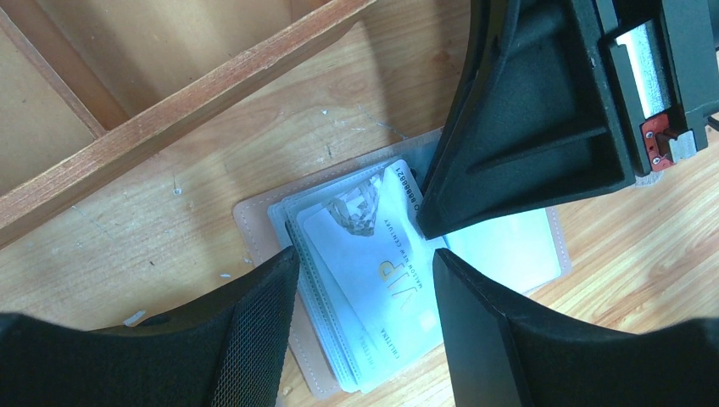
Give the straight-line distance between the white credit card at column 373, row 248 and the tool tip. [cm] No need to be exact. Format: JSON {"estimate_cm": 1}
